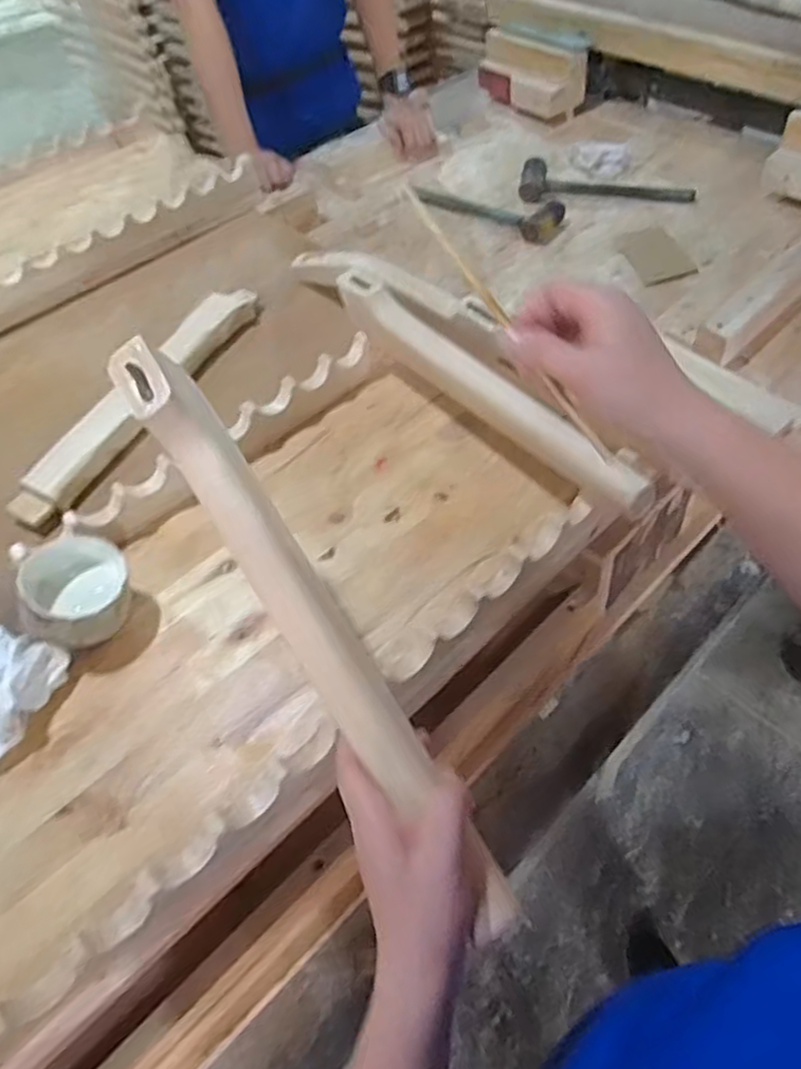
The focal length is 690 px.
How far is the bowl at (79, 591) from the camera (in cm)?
58.9
